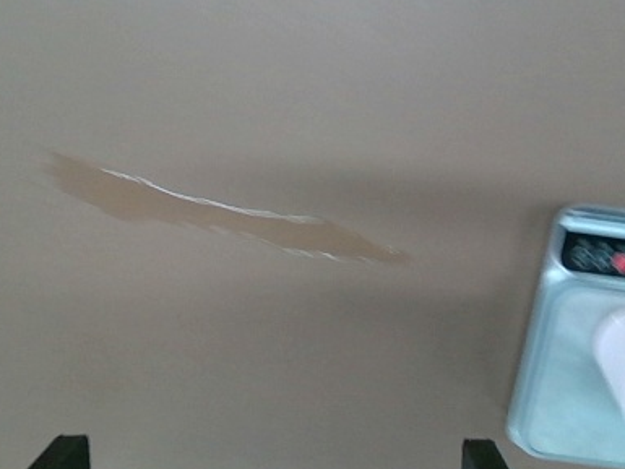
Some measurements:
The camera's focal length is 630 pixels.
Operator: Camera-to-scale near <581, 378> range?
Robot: Roughly 46.6 cm from the viewpoint.
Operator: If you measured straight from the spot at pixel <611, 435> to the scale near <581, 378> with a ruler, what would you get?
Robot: Best guess: 5.6 cm.
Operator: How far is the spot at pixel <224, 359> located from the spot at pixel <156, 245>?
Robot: That's roughly 10.9 cm.
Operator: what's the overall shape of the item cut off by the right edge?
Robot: rectangular
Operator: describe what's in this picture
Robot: A plain grey-beige surface with a long brown scuff-like mark edged in white, a partly visible pale blue item with a black panel at the right, and two dark tips along the bottom edge.
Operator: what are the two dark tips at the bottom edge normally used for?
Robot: They look like gripper fingers, used for grasping and holding objects.
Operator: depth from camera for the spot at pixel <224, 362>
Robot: Maybe 51.8 cm.
